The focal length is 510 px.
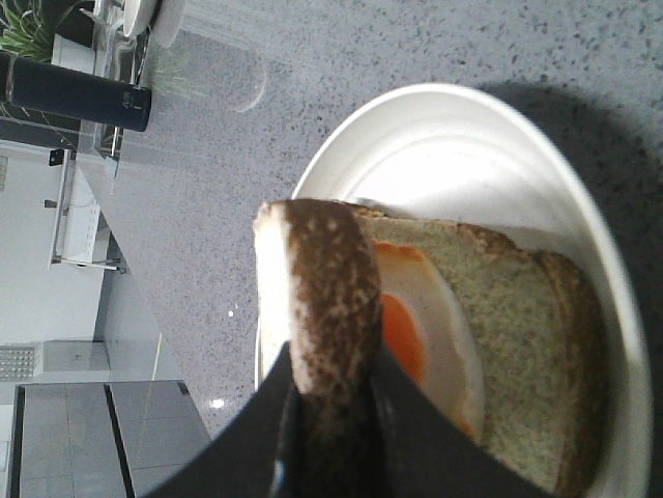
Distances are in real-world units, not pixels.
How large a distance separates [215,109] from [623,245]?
414mm

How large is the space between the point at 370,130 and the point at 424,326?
9.2 centimetres

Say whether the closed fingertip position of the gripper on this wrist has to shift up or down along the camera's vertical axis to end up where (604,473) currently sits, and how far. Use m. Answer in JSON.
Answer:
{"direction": "down", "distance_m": 0.028}

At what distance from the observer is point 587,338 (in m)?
0.127

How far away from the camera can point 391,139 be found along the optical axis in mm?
214

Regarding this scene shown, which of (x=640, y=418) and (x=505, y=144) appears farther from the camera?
(x=505, y=144)

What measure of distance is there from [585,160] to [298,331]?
0.111m

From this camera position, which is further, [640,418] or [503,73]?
[503,73]

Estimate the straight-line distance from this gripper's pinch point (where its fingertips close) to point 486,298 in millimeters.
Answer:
56

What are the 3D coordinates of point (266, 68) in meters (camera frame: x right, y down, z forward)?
(-0.047, -0.127, 0.387)

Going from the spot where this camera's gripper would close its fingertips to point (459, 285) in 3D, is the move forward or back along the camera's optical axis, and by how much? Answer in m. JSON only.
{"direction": "forward", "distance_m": 0.041}

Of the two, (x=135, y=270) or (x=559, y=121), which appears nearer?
(x=559, y=121)

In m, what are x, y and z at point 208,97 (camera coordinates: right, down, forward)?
(-0.120, -0.141, 0.516)

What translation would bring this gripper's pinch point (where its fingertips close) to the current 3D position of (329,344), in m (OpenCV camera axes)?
(-0.003, -0.013, -0.027)

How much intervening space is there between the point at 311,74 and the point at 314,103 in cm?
2.3

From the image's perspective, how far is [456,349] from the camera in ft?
0.505

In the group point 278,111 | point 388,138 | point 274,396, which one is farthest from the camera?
point 278,111

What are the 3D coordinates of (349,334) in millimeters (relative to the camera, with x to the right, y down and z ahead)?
(4, 17, 91)

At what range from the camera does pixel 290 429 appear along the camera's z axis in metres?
0.077

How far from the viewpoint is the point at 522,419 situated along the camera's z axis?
13.6cm

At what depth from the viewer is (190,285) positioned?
1.623 ft

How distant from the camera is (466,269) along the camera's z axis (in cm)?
15.7

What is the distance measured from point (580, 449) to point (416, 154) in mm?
121

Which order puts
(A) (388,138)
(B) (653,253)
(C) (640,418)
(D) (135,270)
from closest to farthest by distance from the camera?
(C) (640,418) < (B) (653,253) < (A) (388,138) < (D) (135,270)

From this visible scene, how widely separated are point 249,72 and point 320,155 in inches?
8.46

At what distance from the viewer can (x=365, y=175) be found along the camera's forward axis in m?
0.235

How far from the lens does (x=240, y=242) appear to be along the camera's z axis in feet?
1.285
